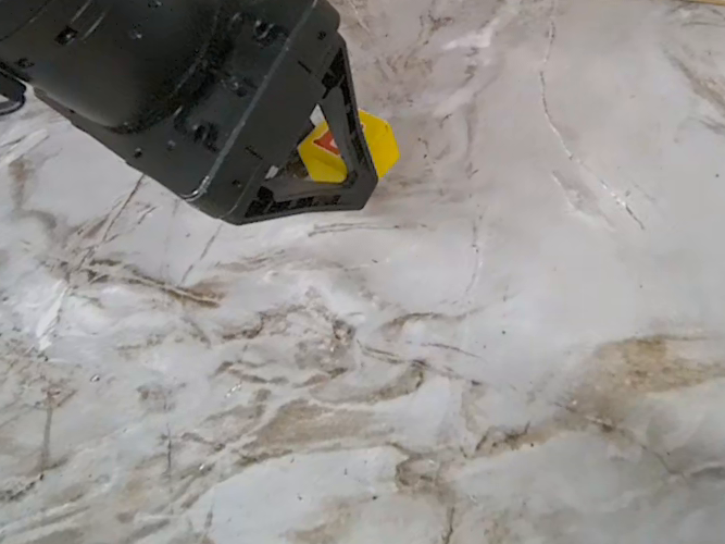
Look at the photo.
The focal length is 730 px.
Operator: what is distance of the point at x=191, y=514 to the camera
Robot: Maybe 27.2 cm.
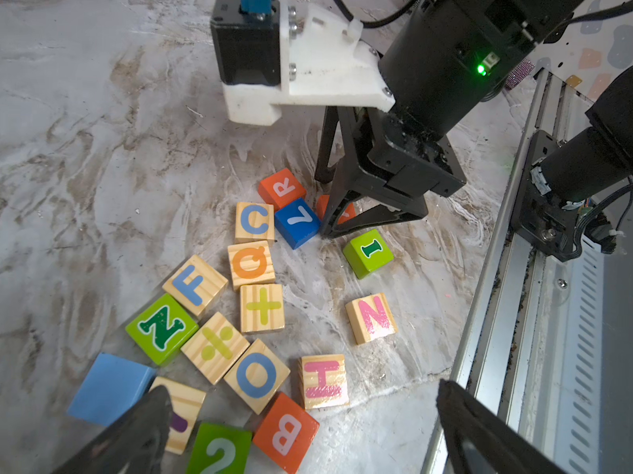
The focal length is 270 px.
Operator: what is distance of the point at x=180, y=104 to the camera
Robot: Maybe 25.3 cm.
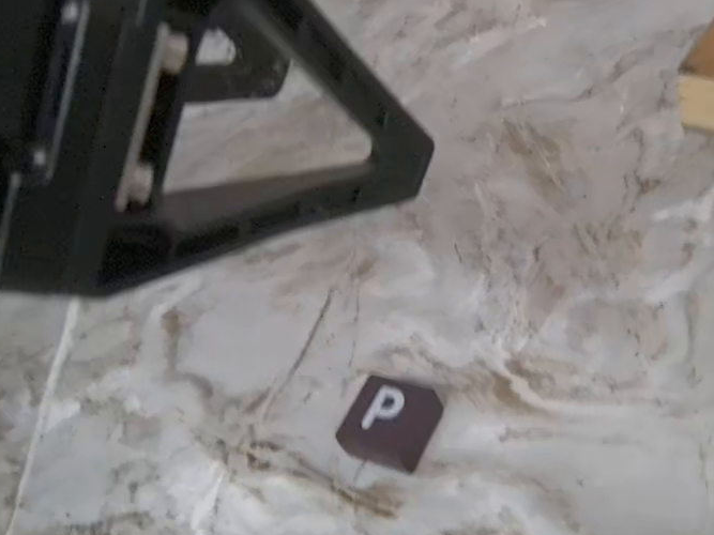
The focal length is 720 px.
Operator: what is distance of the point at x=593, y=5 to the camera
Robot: Maybe 43.8 cm.
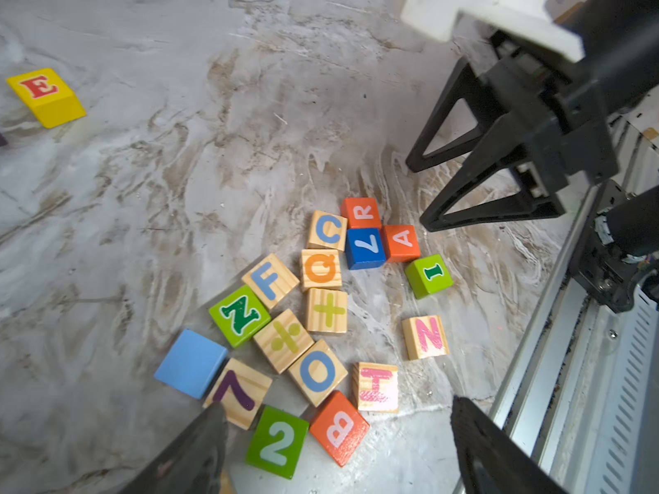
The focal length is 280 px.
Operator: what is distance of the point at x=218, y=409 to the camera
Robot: Maybe 9.1 cm.
